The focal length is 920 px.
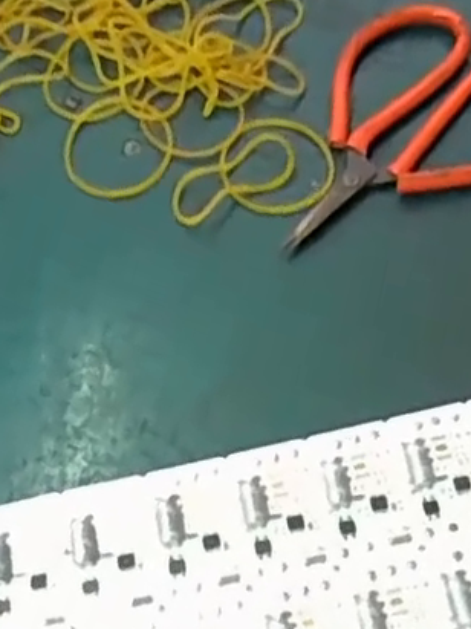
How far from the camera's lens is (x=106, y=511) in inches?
11.21

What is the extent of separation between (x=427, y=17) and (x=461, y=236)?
0.095 metres

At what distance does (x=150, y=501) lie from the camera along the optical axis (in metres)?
0.284

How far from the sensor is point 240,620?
0.878 feet

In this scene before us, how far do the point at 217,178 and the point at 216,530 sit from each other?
0.411ft

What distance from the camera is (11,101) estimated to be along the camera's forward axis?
357 mm

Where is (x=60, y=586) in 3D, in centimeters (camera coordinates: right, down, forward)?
(-5.1, 7.9, 27.6)

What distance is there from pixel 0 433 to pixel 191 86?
5.82 inches

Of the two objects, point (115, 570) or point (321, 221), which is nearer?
point (115, 570)

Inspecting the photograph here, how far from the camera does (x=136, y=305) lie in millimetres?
314

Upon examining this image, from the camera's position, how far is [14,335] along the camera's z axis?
31.3 centimetres

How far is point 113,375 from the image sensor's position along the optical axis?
306 mm

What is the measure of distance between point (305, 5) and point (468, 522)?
0.213 meters

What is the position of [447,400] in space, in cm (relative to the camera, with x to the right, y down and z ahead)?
(6.7, 2.7, 29.0)

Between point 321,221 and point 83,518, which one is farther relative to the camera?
point 321,221

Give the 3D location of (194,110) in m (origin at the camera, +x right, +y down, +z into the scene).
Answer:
(-0.015, -0.079, 0.352)

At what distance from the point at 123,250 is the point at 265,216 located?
0.169ft

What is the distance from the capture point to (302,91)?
348mm

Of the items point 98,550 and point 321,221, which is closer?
point 98,550

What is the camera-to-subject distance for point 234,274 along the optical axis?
1.039ft

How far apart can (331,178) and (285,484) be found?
0.374ft
